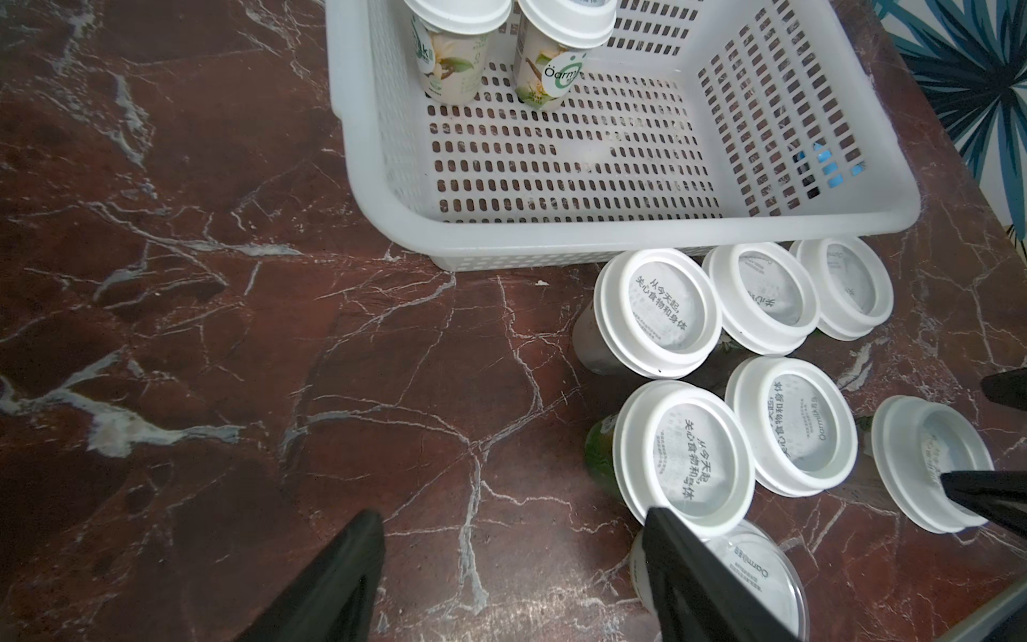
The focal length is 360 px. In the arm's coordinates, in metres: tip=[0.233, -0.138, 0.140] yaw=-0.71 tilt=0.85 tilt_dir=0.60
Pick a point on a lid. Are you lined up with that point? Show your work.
Lid: at (761, 279)
Spot straight below the gripper: (450, 486)
Offset right in the image ≈ 0.185 m
Offset up in the image ≈ 0.115 m
Image right, in the arm's axes = (cos(yaw), sin(yaw)) = (cos(-0.71), sin(-0.71)) = (0.758, -0.652)
Image up, in the arm's axes = (-sin(yaw), cos(yaw)) = (0.652, 0.758)
Move = offset right · image right + offset up · image up = 0.185 · (0.758, -0.652) + 0.115 · (0.652, 0.758) = (0.215, -0.033) m
Target = tip + move = (0.233, -0.138) + (0.215, -0.033) = (0.448, -0.171) m
Length of the move = √(0.215² + (-0.033)²) = 0.218 m
Lined up (within 0.02 m)? 0.218 ≥ 0.02, so no
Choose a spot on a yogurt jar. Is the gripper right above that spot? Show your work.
Yogurt jar: at (565, 28)
Spot straight below the gripper: (450, 486)
Offset right in the image ≈ 0.051 m
Offset up in the image ≈ 0.265 m
Image right, in the arm's axes = (cos(yaw), sin(yaw)) = (cos(-0.71), sin(-0.71)) = (0.758, -0.652)
Image up, in the arm's axes = (-sin(yaw), cos(yaw)) = (0.652, 0.758)
Move = offset right · image right + offset up · image up = 0.051 · (0.758, -0.652) + 0.265 · (0.652, 0.758) = (0.211, 0.168) m
Target = tip + move = (0.233, -0.138) + (0.211, 0.168) = (0.444, 0.030) m
Length of the move = √(0.211² + 0.168²) = 0.270 m
Lined up (within 0.02 m)? 0.270 ≥ 0.02, so no
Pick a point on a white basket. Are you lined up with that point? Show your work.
White basket: at (718, 135)
Spot straight below the gripper: (450, 486)
Offset right in the image ≈ 0.235 m
Offset up in the image ≈ 0.284 m
Image right, in the arm's axes = (cos(yaw), sin(yaw)) = (cos(-0.71), sin(-0.71)) = (0.758, -0.652)
Image up, in the arm's axes = (-sin(yaw), cos(yaw)) = (0.652, 0.758)
Move = offset right · image right + offset up · image up = 0.235 · (0.758, -0.652) + 0.284 · (0.652, 0.758) = (0.363, 0.062) m
Target = tip + move = (0.233, -0.138) + (0.363, 0.062) = (0.596, -0.076) m
Length of the move = √(0.363² + 0.062²) = 0.368 m
Lined up (within 0.02 m)? 0.368 ≥ 0.02, so no
